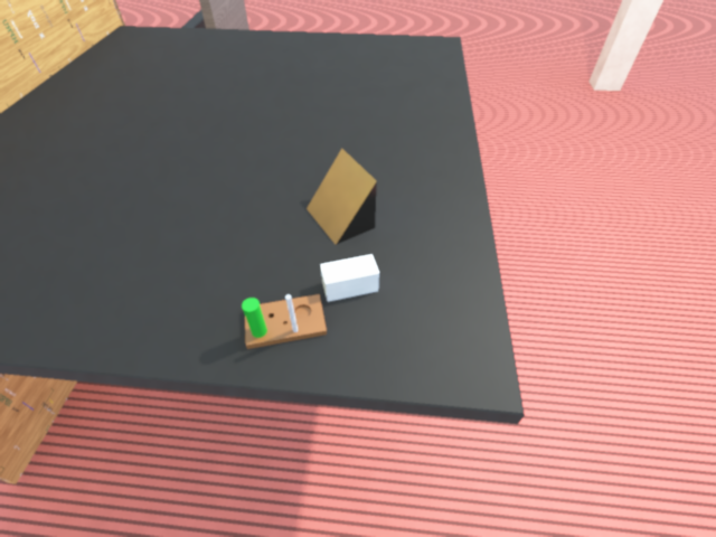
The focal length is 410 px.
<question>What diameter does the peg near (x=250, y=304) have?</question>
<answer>1.9 centimetres.</answer>
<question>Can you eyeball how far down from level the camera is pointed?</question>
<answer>48 deg.</answer>
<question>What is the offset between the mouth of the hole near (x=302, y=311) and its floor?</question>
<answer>0.5 centimetres.</answer>
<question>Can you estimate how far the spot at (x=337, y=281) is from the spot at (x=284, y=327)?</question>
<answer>8.9 centimetres.</answer>
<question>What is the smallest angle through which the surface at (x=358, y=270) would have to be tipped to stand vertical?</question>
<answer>89 deg.</answer>
